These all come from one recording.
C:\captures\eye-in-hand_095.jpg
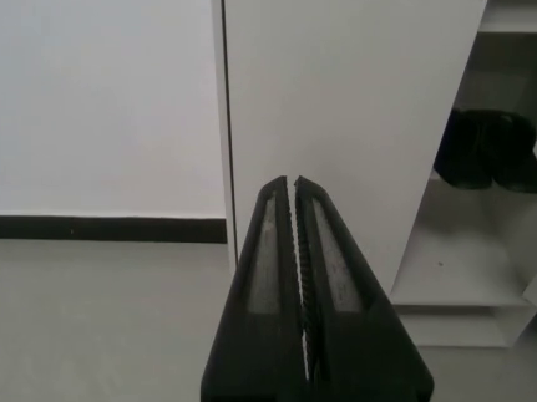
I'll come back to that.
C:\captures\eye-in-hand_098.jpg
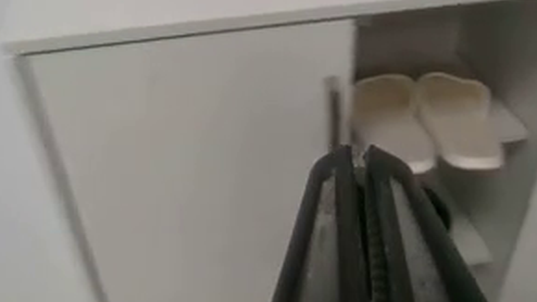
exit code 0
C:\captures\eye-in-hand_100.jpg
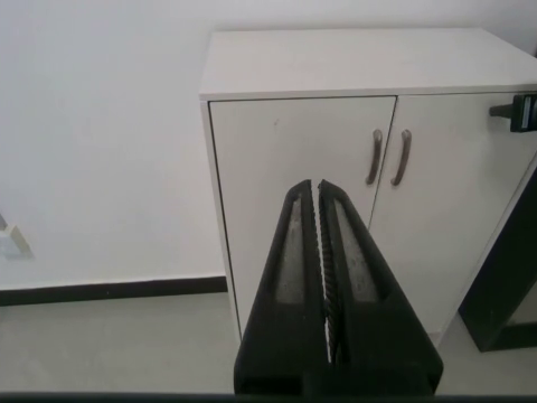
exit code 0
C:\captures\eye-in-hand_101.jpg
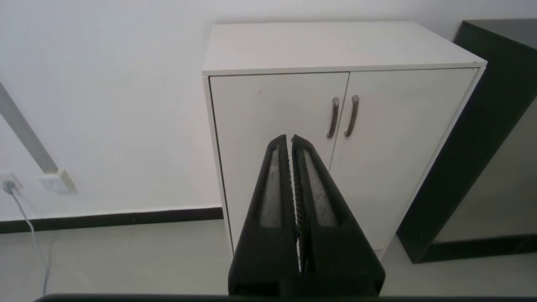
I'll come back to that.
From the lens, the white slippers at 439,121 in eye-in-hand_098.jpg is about 610 mm away.
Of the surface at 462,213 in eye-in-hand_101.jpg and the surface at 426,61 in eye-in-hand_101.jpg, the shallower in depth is the surface at 426,61 in eye-in-hand_101.jpg.
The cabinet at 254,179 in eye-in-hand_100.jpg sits 484 mm from the camera.
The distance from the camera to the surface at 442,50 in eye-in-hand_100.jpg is 528 mm.
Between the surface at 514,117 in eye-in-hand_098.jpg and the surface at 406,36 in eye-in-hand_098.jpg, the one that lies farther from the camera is the surface at 406,36 in eye-in-hand_098.jpg.
